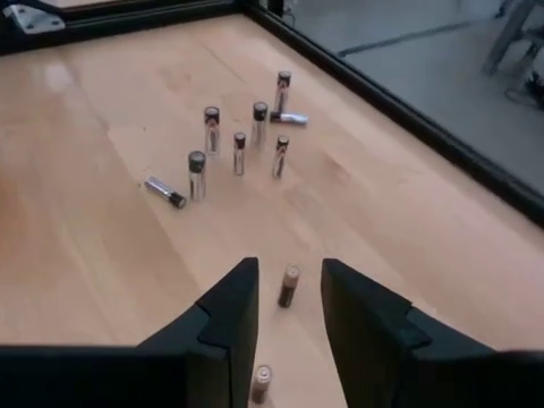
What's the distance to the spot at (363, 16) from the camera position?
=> That's 2.815 m.
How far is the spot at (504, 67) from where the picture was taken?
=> I'd estimate 2.502 m.
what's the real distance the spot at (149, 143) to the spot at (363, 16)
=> They're about 2.915 m apart.
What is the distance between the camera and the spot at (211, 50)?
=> The spot at (211, 50) sits about 0.516 m away.
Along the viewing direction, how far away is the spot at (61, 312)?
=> The depth is 0.246 m.
